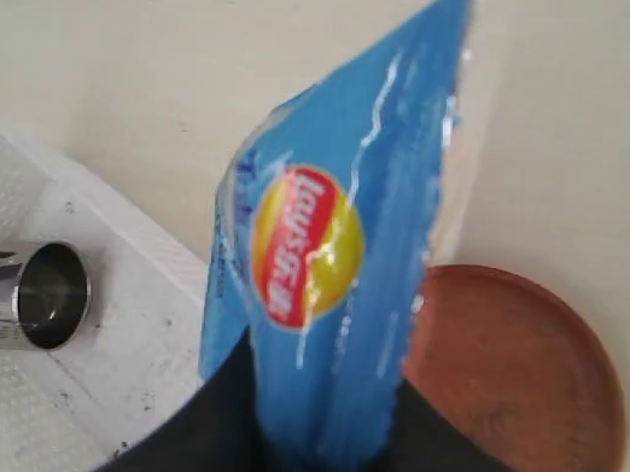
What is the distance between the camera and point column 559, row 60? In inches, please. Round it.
13 inches.

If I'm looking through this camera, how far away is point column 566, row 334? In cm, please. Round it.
31 centimetres.

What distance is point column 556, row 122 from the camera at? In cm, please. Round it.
32 centimetres.

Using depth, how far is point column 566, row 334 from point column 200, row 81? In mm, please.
261 millimetres.

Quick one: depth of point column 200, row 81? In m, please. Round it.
0.38 metres.

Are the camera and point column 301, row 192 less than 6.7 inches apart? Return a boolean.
True

